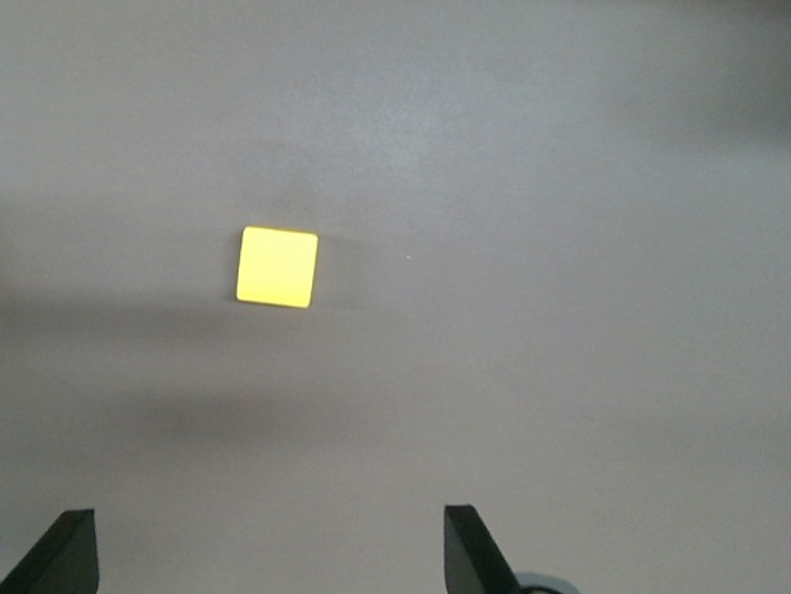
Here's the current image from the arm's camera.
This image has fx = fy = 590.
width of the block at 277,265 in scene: 5 cm
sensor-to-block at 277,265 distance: 40 cm
